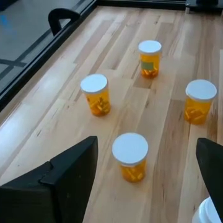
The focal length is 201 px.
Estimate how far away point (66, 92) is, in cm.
41.8
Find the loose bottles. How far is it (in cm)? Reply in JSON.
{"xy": [94, 93], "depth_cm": 32.1}
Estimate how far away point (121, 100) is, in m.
0.392
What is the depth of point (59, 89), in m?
0.424
